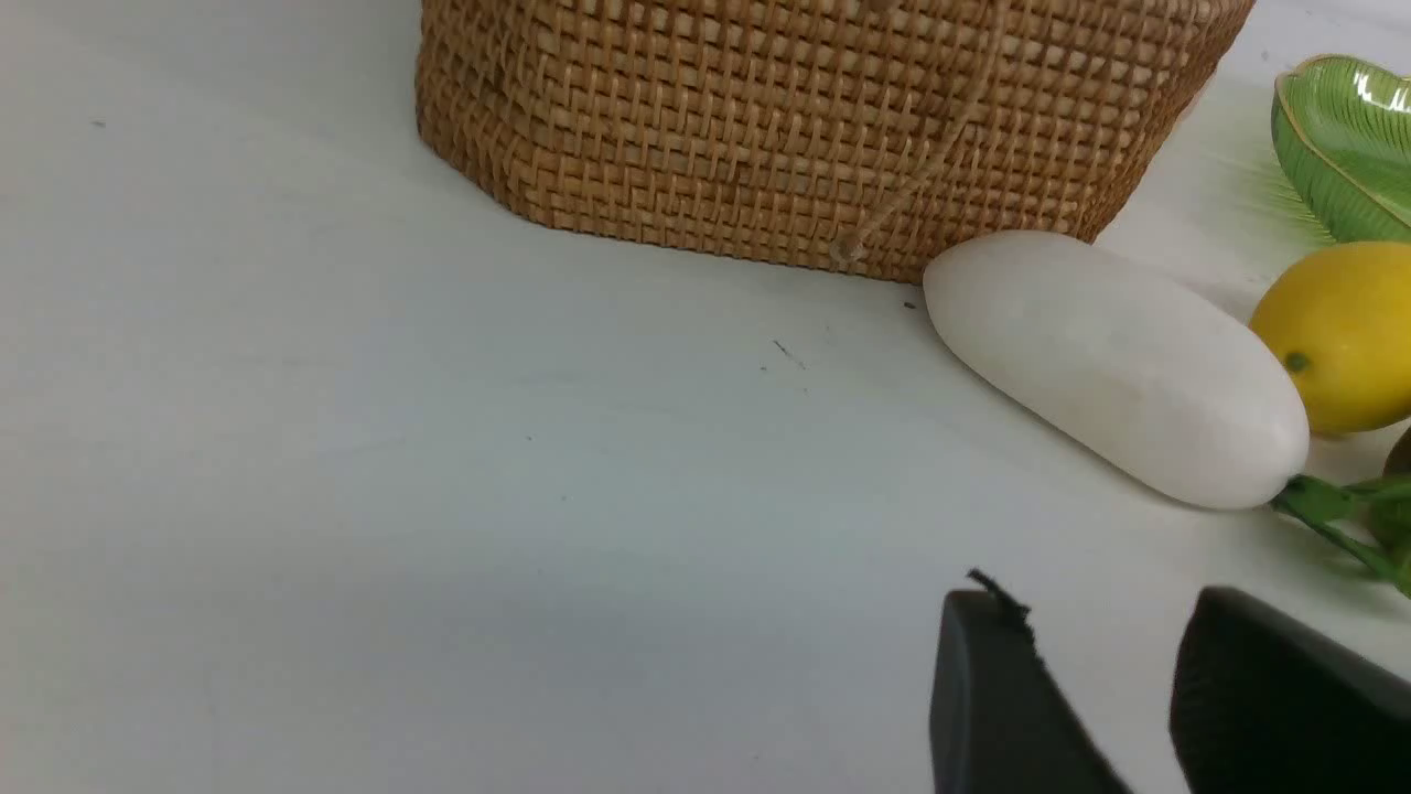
> how long is the radish located at (1089, 338)
(in centimeters) No need to be exact.
approx. 12 centimeters
> How wide should I open the fingers to get around the radish located at (1089, 338)? (in centimeters) No need to be exact.
approx. 6 centimeters
> Please tell me whether the green plate located at (1339, 97) or the radish located at (1089, 338) is farther from the camera.
the green plate
